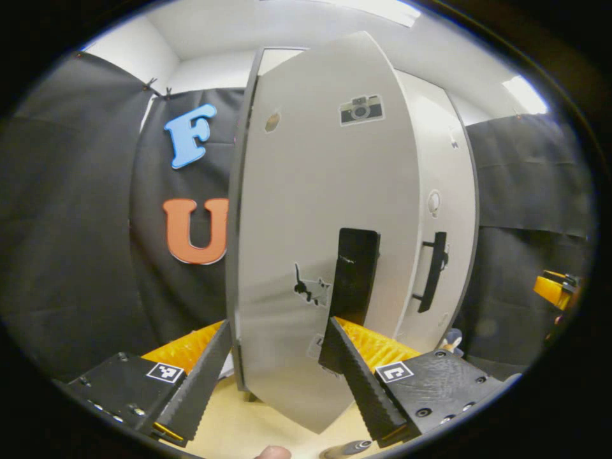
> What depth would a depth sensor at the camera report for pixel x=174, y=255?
77.5 centimetres
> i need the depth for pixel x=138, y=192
67.0 centimetres
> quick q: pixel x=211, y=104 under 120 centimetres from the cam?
Yes
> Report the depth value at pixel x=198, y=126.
74.6 centimetres
